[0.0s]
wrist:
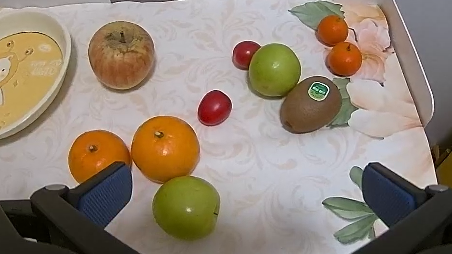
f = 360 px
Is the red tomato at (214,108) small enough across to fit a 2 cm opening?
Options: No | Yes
No
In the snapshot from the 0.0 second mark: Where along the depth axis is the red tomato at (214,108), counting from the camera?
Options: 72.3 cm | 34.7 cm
34.7 cm
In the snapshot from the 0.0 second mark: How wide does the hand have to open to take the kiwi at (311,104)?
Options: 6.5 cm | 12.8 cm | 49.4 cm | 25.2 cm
6.5 cm
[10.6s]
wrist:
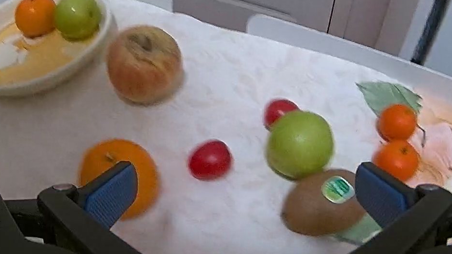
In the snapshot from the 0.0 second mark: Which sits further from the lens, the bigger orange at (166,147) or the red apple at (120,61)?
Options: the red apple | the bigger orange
the red apple
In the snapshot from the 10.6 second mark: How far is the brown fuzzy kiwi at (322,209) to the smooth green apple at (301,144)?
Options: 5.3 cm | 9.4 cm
5.3 cm
